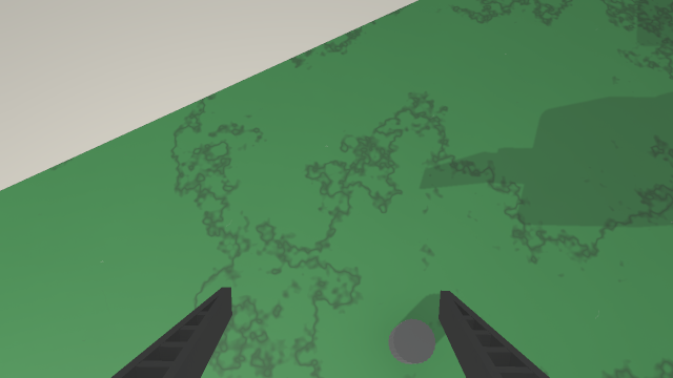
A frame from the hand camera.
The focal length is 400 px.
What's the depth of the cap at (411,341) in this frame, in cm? About 24.2 centimetres.
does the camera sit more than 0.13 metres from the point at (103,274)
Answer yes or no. Yes.
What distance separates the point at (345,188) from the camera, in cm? About 31.6 centimetres.
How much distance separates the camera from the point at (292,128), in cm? About 33.9 centimetres.
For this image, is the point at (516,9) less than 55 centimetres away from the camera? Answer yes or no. Yes.
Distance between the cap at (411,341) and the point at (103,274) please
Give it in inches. About 8.7 inches.
